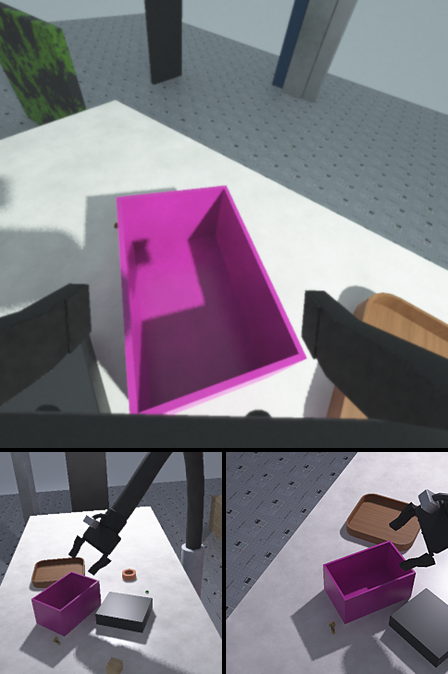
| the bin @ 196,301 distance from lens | 259 millimeters. |
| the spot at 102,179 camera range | 362 millimeters. |
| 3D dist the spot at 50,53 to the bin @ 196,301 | 1646 millimeters. |
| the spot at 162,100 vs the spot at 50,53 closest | The spot at 50,53. |
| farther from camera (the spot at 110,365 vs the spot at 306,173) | The spot at 306,173. |
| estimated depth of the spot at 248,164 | 1924 millimeters. |
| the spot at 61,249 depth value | 279 millimeters. |
